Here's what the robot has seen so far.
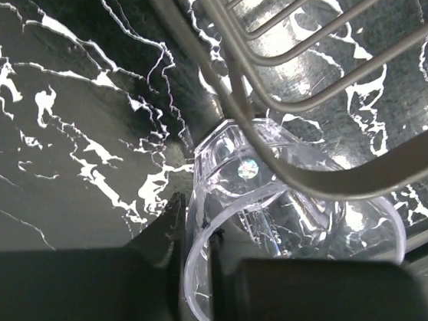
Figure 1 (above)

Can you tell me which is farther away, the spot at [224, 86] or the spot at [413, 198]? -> The spot at [413, 198] is the farther one.
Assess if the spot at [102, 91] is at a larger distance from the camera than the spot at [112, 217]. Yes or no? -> no
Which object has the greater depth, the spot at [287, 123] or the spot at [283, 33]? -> Looks like the spot at [287, 123].
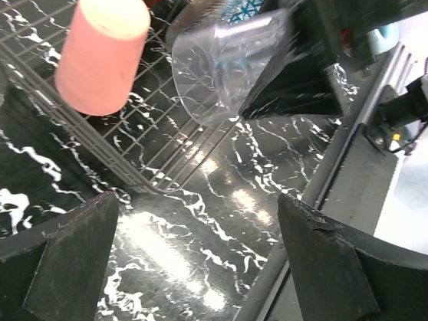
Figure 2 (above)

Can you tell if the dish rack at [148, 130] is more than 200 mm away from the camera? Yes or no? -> yes
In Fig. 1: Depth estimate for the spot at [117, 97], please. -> I'd say 160 mm.
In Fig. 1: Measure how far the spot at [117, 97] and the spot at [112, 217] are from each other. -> About 83 mm.
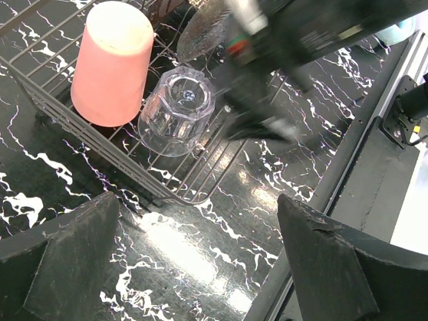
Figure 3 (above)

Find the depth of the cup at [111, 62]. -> The depth is 278 mm.
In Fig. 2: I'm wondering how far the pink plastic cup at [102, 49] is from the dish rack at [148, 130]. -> 155 mm or so.
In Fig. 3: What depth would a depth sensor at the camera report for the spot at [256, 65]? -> It's roughly 209 mm from the lens.
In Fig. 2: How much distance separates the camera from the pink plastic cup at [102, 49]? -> About 259 mm.
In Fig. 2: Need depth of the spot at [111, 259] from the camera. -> That's 333 mm.
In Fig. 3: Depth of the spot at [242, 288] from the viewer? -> I'd say 393 mm.
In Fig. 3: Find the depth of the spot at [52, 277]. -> Close to 82 mm.
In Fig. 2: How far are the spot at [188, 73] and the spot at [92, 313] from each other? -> Approximately 180 mm.
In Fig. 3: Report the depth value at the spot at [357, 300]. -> Close to 79 mm.
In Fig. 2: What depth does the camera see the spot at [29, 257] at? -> I'd estimate 72 mm.
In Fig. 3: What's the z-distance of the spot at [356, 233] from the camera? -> Somewhere near 100 mm.
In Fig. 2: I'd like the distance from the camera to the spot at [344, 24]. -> It's about 177 mm away.
